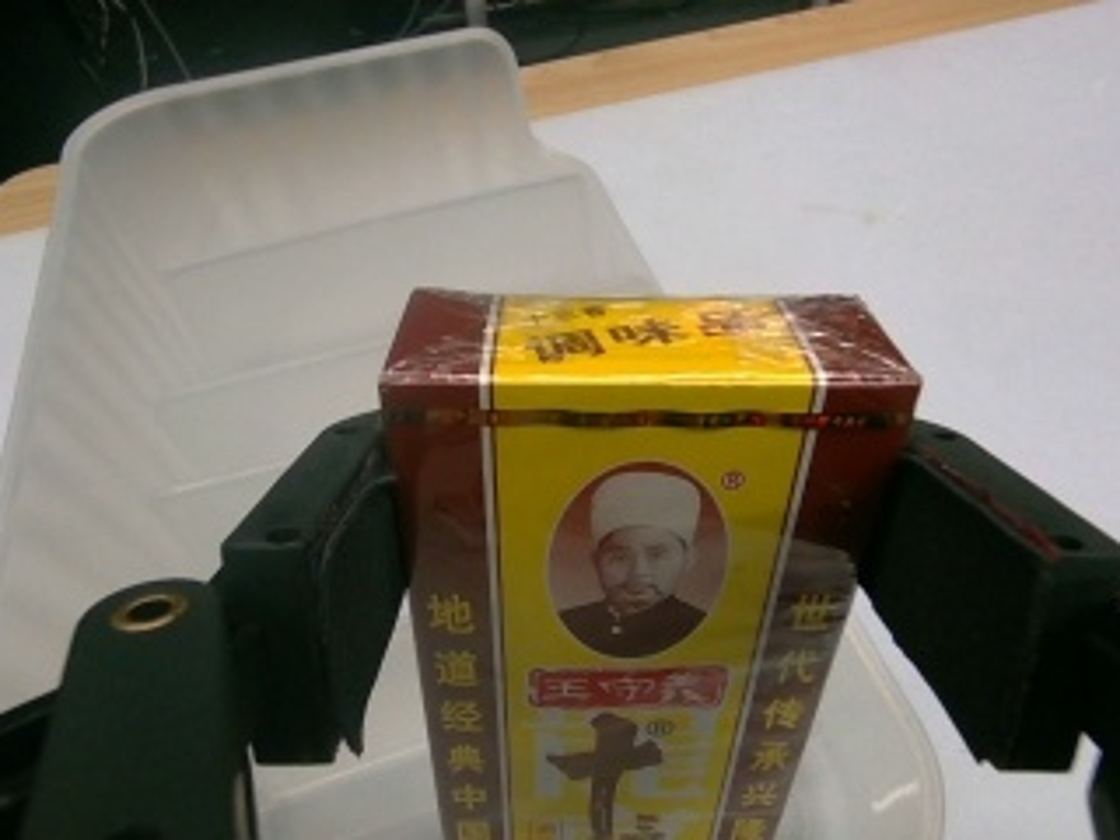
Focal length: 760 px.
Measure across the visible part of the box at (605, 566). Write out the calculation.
Physical size ≈ 5.0 cm
Edge pixels: (410, 562), (851, 573)
Apparent size = √((851 - 410)² + (573 - 562)²) = 441 px
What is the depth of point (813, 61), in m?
0.38
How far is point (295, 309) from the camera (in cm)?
22.8
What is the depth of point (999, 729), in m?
0.07
